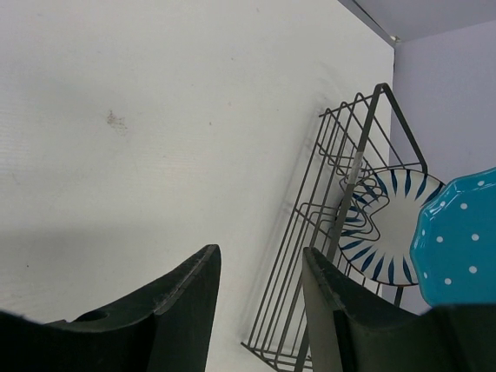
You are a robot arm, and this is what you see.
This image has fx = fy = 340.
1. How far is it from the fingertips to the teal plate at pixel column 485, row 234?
I estimate 0.327 m.
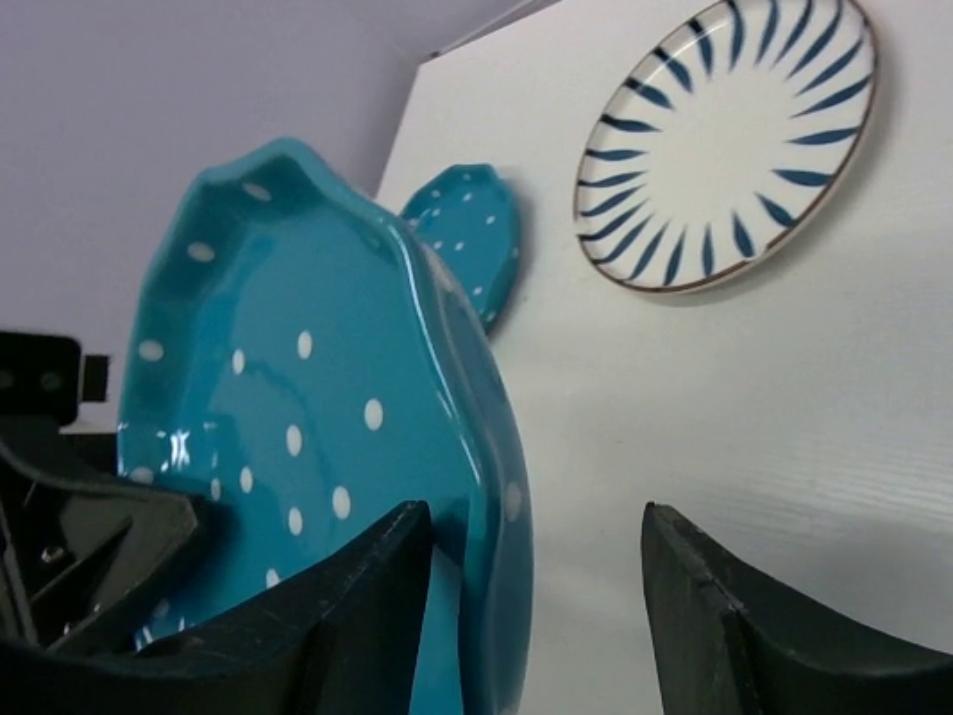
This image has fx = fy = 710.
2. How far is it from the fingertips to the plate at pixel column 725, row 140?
I estimate 0.354 m.
